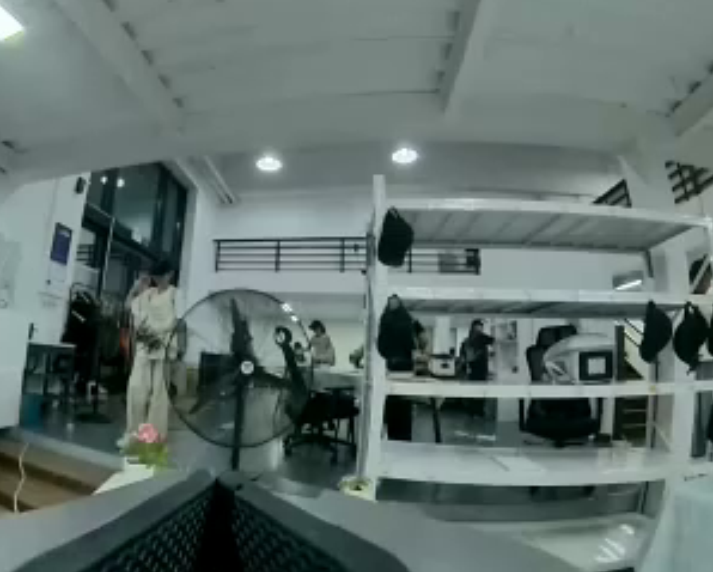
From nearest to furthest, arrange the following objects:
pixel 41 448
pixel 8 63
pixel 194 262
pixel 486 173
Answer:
pixel 8 63 → pixel 41 448 → pixel 486 173 → pixel 194 262

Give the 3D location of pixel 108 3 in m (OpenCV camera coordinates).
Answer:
(-1.160, -1.563, 1.330)

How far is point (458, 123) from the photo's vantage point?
2.52 meters

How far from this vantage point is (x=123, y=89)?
78.16 inches

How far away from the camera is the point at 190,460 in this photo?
241.7 cm

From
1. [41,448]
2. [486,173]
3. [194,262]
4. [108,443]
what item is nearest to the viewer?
[41,448]

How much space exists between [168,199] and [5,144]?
4.31 metres

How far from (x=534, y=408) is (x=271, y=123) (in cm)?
285.7

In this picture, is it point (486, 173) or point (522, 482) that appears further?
point (486, 173)

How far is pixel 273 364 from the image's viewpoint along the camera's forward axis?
5.763 feet

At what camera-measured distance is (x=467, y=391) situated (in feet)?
5.35

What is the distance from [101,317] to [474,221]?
3.78 metres

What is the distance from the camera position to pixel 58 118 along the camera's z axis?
2056 mm

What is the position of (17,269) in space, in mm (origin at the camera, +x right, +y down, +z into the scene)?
(-2932, -181, 2255)

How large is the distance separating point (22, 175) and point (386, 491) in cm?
405.3

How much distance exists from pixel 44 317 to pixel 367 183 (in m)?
6.81

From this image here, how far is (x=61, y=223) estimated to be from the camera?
9.979 ft

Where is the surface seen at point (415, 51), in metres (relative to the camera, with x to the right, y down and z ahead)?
(0.436, -1.407, 2.108)

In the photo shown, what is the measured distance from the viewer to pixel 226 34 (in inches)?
69.83

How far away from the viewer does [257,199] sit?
8.01 meters

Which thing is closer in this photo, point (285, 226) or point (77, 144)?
point (77, 144)

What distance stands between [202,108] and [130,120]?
0.62 meters
